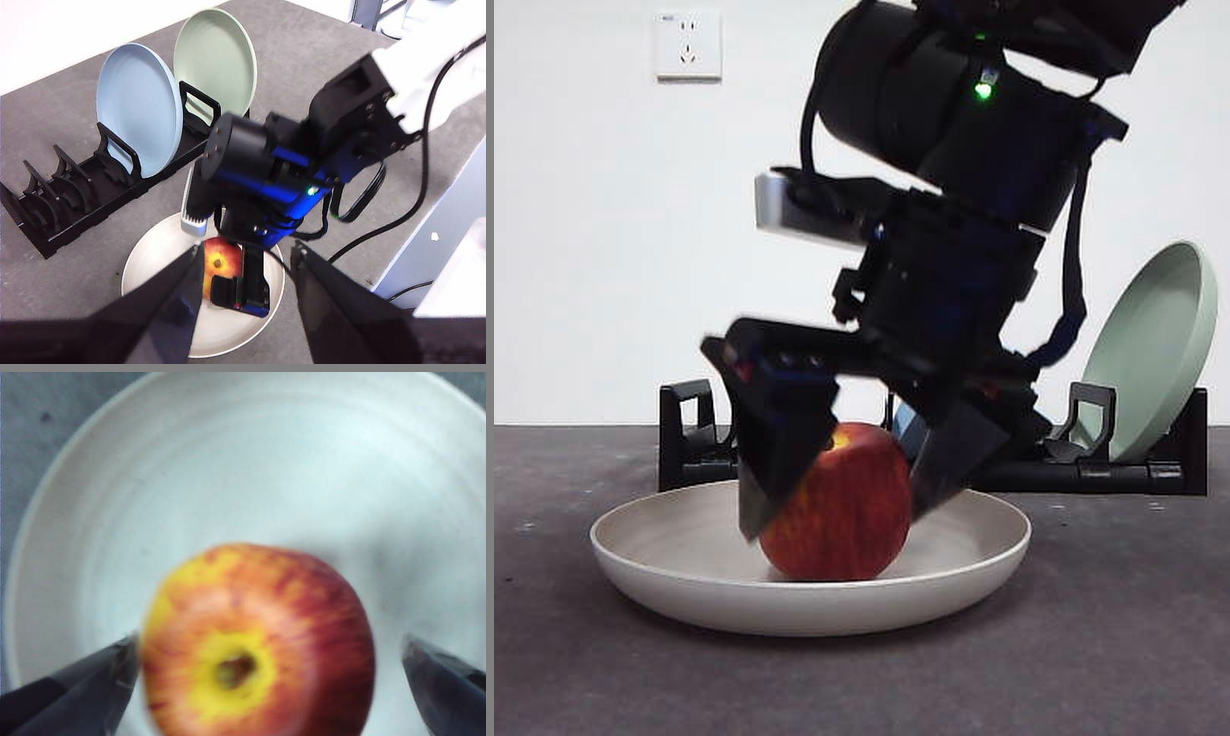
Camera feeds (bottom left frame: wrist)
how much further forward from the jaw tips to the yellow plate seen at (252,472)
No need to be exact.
6 cm.
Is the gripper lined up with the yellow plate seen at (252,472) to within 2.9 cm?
No.
